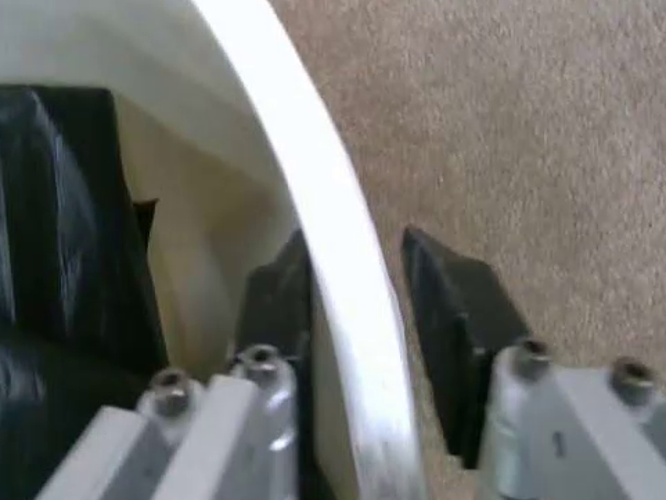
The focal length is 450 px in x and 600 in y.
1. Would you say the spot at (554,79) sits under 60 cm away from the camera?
Yes
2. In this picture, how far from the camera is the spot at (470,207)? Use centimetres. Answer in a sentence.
The spot at (470,207) is at a depth of 33.0 cm.
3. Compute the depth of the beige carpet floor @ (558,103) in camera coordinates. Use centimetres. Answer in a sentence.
Relative to the camera, the beige carpet floor @ (558,103) sits at a depth of 31.8 cm.
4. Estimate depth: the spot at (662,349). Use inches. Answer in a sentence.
From the lens, the spot at (662,349) is about 11.5 in away.
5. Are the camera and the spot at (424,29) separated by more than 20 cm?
Yes
